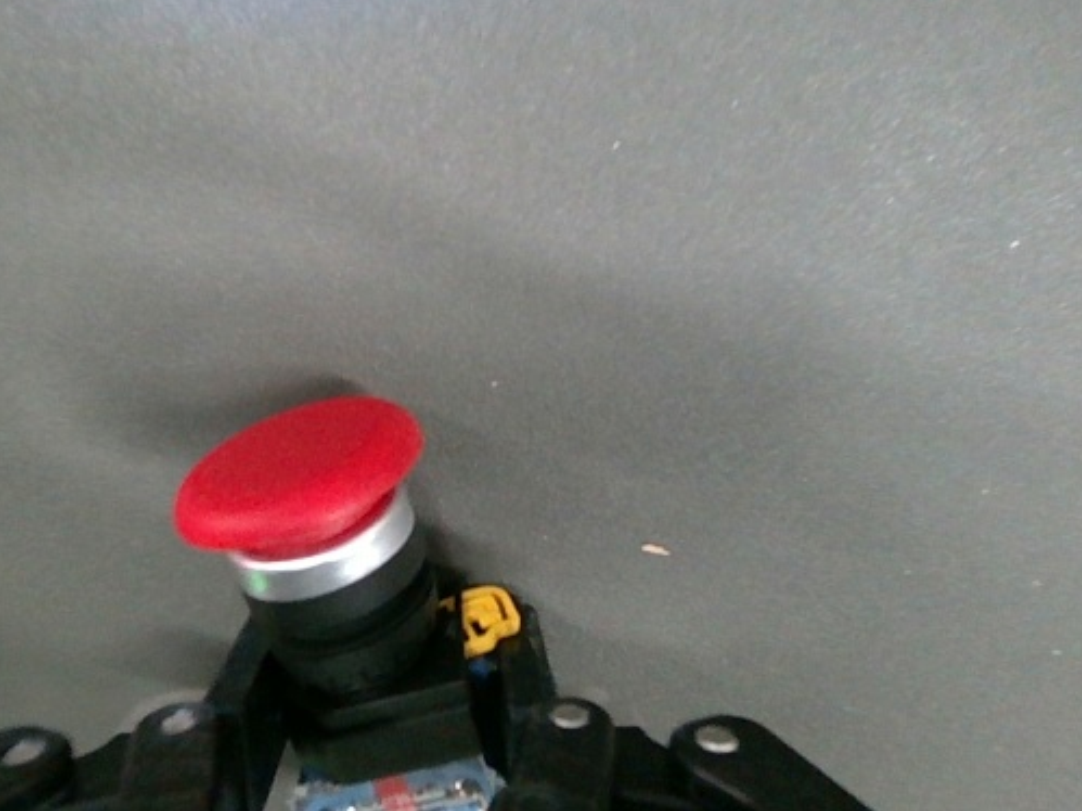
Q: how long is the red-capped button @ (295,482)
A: 3.8 centimetres
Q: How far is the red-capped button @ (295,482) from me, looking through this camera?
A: 12.1 centimetres
